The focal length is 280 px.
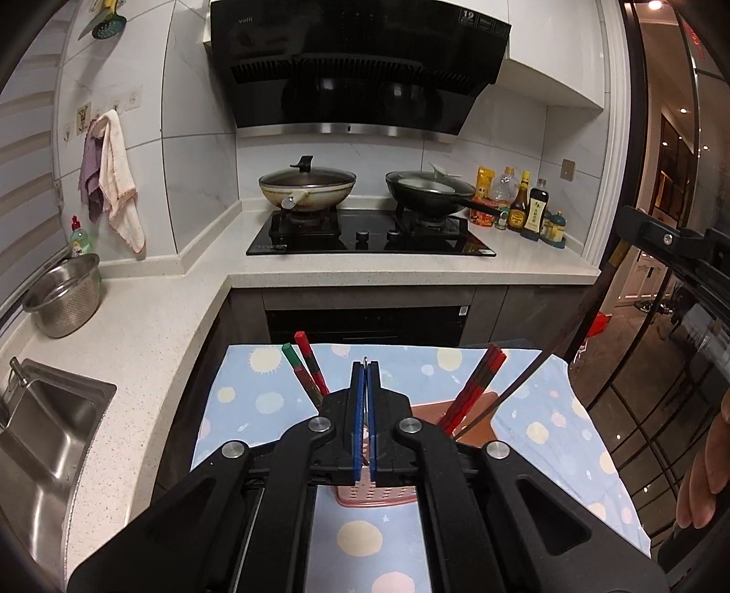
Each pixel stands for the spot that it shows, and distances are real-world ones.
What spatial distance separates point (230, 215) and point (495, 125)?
3.984 feet

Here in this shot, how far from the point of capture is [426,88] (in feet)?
2.557

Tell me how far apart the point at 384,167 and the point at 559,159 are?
0.853m

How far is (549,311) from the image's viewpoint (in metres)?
0.870

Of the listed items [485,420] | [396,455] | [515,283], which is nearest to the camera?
[396,455]

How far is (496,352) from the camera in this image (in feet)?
0.815

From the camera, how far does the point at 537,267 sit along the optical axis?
0.791 m

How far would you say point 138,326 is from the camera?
43.7cm

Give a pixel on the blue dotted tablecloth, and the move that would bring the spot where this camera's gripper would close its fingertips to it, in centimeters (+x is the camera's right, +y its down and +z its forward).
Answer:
[256, 401], offset (-17.5, 13.4, 27.3)

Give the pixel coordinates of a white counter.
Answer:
(151, 319)

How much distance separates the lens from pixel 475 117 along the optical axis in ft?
3.286

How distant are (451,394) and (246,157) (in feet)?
3.708

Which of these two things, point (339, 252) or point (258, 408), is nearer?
point (258, 408)

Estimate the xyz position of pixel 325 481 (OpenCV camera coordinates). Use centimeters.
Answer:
(-1.2, 5.2, 6.7)

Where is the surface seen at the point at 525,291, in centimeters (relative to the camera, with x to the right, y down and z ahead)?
(51.2, -1.6, 80.0)

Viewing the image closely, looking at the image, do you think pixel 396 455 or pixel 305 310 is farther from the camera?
pixel 305 310

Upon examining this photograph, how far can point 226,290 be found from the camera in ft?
2.033

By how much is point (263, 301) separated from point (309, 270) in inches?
6.12

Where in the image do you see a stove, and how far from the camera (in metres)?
[370, 235], 0.877 metres

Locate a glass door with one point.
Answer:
(661, 319)

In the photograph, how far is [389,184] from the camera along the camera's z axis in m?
0.895

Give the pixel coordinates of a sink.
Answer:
(40, 429)

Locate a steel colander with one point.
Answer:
(64, 293)
